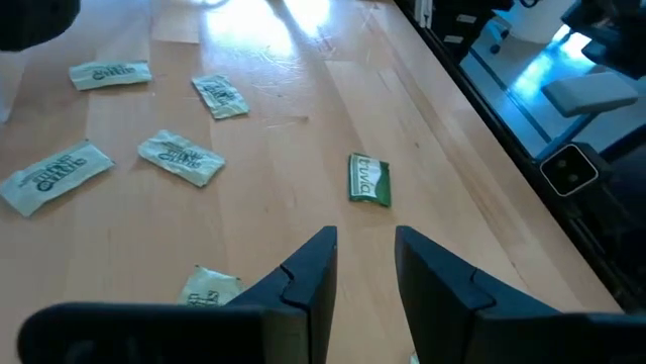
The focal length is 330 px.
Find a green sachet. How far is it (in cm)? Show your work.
Pixel: (368, 181)
Edges: (348, 179), (389, 179)
Span in pixels = 389 - 348 = 41 px
True span: about 3.9 cm
Distance = focal length * true span / span in pixels = 330 * 3.9 / 41 = 31.4 cm
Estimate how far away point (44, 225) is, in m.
0.20
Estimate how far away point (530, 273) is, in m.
0.29
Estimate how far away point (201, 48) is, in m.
0.35
